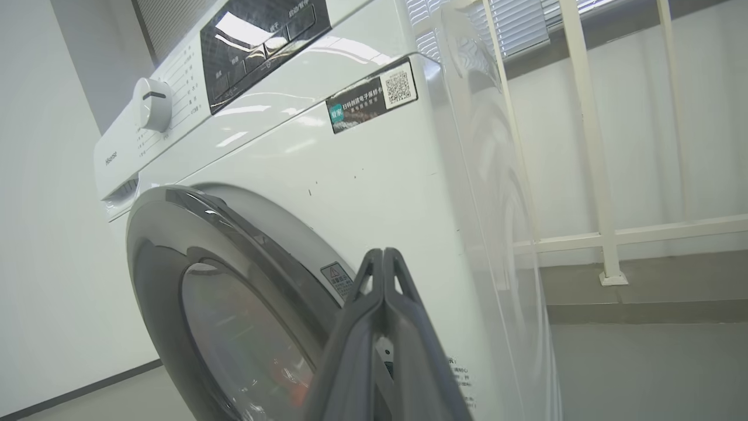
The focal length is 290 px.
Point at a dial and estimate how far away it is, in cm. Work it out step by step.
Pixel: (153, 104)
Edge pixels: (148, 129), (156, 81)
Apparent span = √((156 - 148)² + (129 - 81)²) = 49 px
True span ≈ 5.2 cm
Depth = focal length × true span / apparent span = 290 × 5.2 / 49 = 30.8 cm
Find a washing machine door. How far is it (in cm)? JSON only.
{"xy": [170, 234], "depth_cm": 25.2}
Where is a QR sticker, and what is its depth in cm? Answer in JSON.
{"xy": [371, 96], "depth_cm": 16.9}
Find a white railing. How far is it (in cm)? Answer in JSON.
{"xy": [590, 147], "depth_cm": 69.5}
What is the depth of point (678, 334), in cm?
62.5
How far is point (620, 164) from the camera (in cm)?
71.5
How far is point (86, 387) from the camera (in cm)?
131.8
